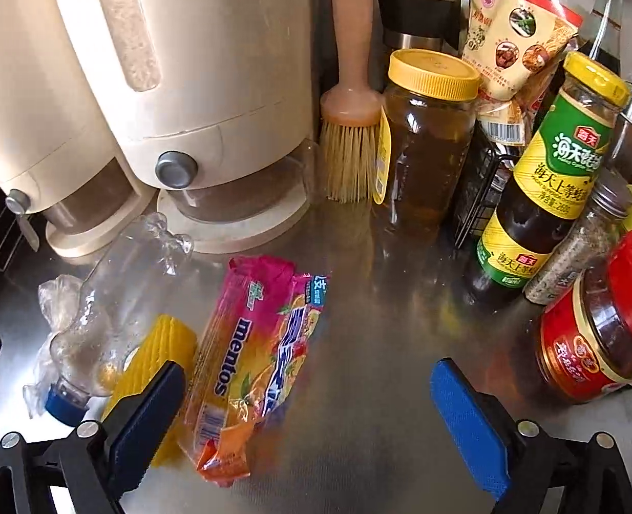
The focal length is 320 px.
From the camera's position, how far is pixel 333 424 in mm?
170

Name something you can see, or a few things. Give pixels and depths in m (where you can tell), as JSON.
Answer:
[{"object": "yellow foam net", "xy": [164, 346]}, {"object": "squashed clear bottle", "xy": [123, 290]}, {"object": "honey jar", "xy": [430, 136], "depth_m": 0.178}, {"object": "brush", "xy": [351, 110], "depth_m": 0.215}]

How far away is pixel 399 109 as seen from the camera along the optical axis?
0.584 ft

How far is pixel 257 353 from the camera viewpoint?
7.73 inches

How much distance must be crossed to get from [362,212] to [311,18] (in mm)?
166

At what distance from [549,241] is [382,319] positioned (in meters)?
0.125

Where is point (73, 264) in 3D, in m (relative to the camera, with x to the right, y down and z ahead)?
(-0.248, 0.003, 0.253)

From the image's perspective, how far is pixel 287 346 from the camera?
187mm

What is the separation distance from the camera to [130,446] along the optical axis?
0.062 metres

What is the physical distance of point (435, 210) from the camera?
0.225 metres

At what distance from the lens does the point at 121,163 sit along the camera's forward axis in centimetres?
24.6

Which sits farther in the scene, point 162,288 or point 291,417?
point 162,288

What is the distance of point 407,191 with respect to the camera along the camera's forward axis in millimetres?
214

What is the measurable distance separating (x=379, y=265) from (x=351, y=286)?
0.029 meters

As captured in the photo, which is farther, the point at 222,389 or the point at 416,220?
the point at 416,220

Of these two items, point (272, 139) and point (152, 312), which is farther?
point (152, 312)

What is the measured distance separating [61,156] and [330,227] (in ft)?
0.777

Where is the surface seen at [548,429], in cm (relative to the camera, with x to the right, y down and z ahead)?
(16.7, 11.8, 15.2)
